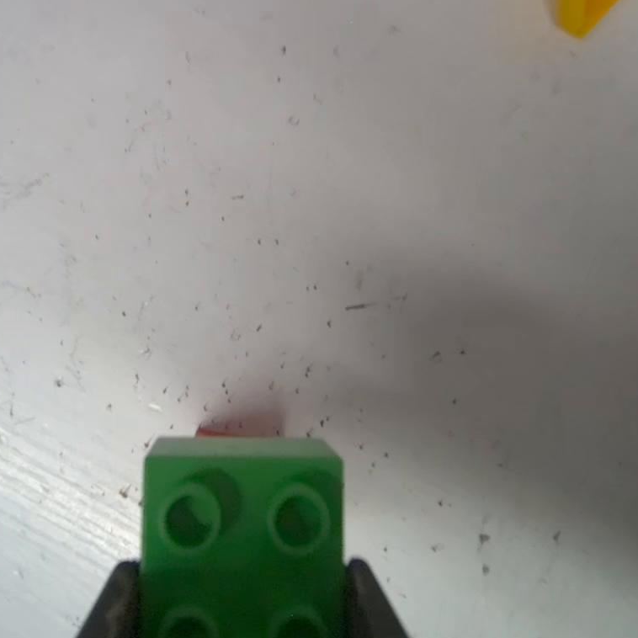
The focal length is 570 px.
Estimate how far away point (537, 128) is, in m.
0.21
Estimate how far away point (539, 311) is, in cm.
20.3
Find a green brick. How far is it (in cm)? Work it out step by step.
Position in the image: (242, 629)
Endpoints: (141, 607), (341, 609)
Size in pixels = sqrt((341 - 141)^2 + (609 - 607)^2) = 200 px
Real size: about 2.9 cm
Depth = focal length * real size / size in pixels = 570 * 2.9 / 200 = 8.3 cm
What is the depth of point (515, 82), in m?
0.21
